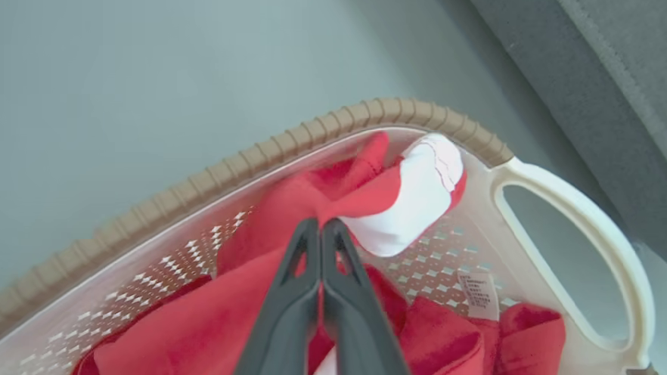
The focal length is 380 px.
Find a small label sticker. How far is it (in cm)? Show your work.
Pixel: (479, 292)
Edges: (474, 271), (486, 318)
Apparent span = √((486 − 474)² + (318 − 271)²) = 49 px
Real span ≈ 2.2 cm
Distance from the camera = focal length × real span / apparent span = 380 × 2.2 / 49 = 17.1 cm
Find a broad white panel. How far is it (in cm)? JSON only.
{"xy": [422, 190], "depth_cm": 12.3}
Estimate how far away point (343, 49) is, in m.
0.270
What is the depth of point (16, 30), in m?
0.192
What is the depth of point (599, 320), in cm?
31.3
